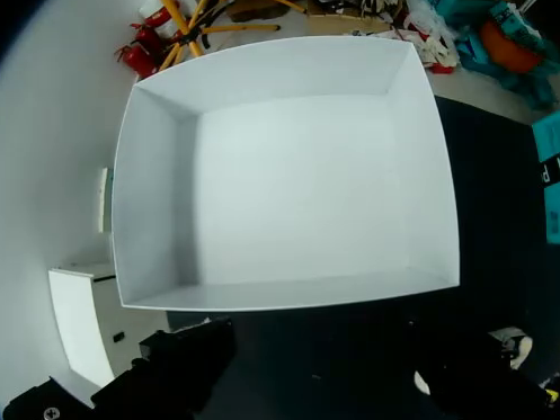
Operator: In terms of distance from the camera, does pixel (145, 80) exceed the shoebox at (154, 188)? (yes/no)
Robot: No
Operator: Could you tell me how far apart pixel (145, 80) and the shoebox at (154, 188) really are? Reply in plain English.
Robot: Approximately 6.4 inches.
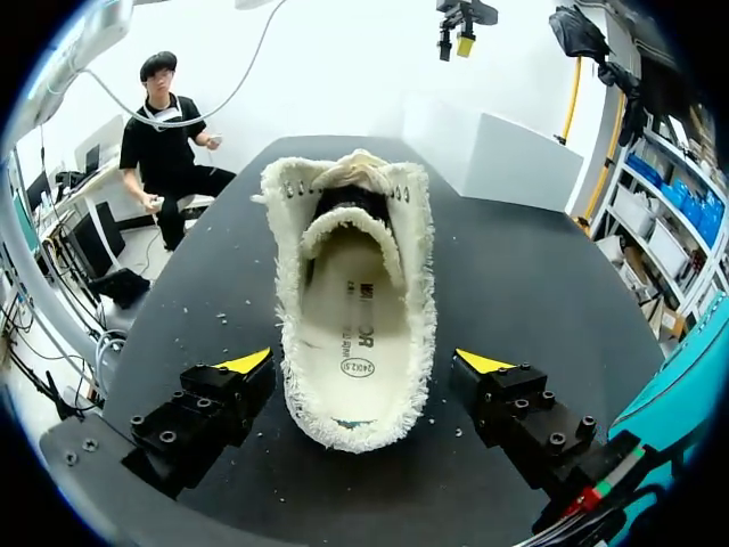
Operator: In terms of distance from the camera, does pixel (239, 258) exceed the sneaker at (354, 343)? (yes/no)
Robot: Yes
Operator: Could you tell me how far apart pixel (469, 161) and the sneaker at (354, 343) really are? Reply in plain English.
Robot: Approximately 12.5 inches.
